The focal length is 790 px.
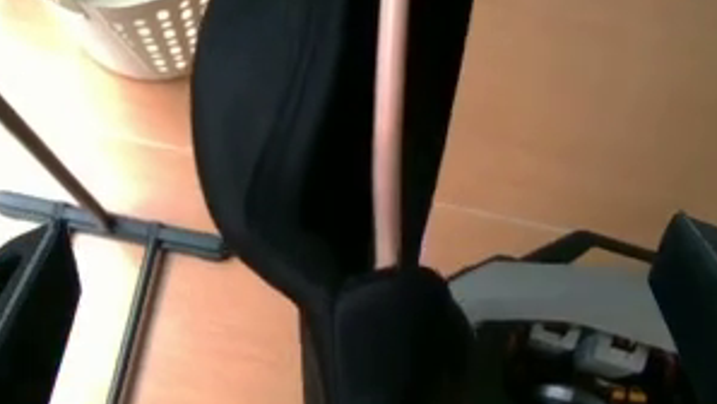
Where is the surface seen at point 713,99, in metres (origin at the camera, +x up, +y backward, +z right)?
(0.174, -1.408, 0.613)

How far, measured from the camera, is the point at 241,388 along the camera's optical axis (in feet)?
3.997

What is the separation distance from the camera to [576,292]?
1.086 metres

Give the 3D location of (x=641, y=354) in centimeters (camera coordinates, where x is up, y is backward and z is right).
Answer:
(-21.8, -111.0, 39.9)

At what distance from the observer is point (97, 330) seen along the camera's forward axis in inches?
48.12

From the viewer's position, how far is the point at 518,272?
3.552 ft

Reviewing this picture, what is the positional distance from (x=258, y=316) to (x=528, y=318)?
438mm

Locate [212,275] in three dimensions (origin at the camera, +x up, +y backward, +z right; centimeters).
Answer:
(-12.2, -126.6, -24.1)

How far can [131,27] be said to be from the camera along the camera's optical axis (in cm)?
110.7

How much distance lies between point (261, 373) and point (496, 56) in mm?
685

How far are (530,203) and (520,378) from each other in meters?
0.355

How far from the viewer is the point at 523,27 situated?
1.427 m

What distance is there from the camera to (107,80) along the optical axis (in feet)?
4.441

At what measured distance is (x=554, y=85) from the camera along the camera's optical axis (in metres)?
1.399

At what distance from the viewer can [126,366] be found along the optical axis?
1.211 meters

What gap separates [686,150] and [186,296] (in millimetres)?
886

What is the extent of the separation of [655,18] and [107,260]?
104.6cm

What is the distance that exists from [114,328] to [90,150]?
31.2 cm
